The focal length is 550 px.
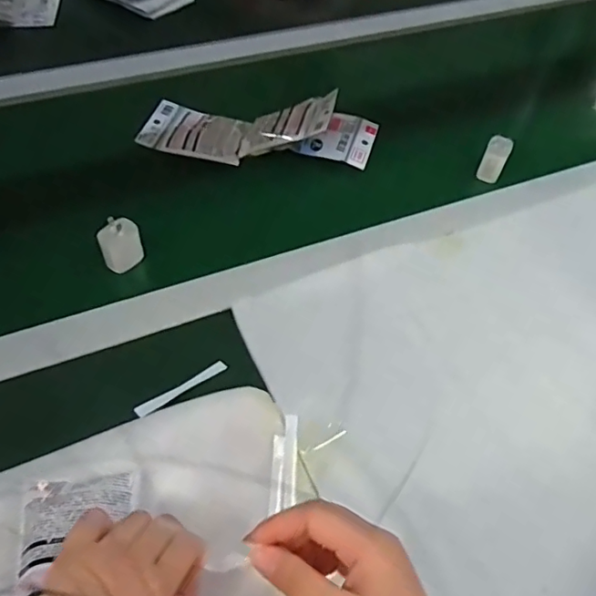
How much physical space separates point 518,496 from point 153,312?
0.381 metres

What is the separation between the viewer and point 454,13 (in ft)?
3.437

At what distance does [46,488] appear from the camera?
1.408 feet

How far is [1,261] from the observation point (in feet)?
2.320

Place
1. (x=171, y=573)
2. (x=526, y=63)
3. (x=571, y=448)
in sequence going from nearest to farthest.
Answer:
(x=171, y=573)
(x=571, y=448)
(x=526, y=63)

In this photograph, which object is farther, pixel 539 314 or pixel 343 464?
pixel 539 314

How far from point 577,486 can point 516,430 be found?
0.066m

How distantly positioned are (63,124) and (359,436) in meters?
0.534

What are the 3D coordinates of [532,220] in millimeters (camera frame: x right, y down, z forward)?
(282, -94, 657)

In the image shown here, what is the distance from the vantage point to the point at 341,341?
548mm

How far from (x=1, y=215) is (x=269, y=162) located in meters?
0.344

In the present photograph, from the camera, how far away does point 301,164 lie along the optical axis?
0.715 m

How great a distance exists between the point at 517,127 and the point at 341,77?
45.8 cm

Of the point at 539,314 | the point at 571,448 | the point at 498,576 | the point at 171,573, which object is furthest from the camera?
the point at 539,314

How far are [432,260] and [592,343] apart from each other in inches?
7.04

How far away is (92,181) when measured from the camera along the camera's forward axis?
0.740m

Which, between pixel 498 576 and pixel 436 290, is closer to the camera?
pixel 498 576

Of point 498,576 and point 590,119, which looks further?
point 590,119

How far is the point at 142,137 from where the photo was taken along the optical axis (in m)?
0.709

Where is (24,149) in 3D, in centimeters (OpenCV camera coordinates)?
(-33.8, -18.3, 67.5)

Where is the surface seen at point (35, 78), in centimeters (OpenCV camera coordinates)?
(-37.4, -31.3, 78.0)

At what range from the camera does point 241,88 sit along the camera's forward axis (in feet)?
3.286

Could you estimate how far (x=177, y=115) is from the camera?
0.756 metres
